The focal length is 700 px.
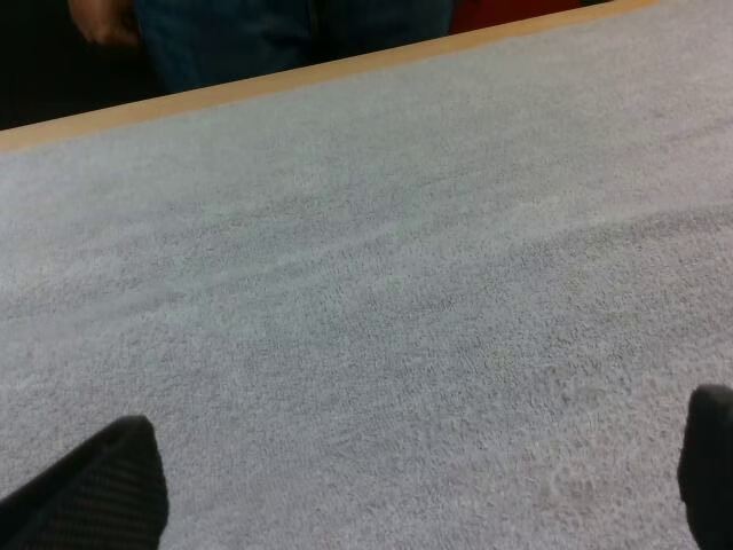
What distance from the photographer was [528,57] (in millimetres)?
564

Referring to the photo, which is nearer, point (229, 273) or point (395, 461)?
point (395, 461)

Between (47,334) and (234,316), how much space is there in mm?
103

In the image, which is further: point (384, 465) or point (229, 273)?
point (229, 273)

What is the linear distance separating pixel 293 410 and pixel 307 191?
172 mm

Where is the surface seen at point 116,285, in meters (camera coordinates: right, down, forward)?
(-0.153, -0.001, 0.407)

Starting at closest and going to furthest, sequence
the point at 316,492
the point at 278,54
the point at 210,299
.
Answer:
the point at 316,492 → the point at 210,299 → the point at 278,54

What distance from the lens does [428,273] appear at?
39.6 centimetres

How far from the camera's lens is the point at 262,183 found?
466 mm

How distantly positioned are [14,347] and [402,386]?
21.4 centimetres

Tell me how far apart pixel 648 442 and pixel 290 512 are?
0.160 meters

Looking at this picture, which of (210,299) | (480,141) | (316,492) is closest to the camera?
(316,492)

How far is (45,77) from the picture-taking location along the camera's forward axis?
756 millimetres

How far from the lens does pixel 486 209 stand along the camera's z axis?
0.433 m

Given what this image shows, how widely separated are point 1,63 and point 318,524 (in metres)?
0.681

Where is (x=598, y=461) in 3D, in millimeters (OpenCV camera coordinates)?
(95, 76, 306)

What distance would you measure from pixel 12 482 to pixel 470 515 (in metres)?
0.208

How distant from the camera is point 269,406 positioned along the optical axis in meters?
0.337

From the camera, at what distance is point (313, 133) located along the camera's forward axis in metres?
0.505

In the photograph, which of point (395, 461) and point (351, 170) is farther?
point (351, 170)

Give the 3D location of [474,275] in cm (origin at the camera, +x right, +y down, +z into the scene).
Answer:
(5.3, -0.7, 39.3)

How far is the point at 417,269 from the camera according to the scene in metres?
0.398

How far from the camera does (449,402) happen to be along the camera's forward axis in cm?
33.2
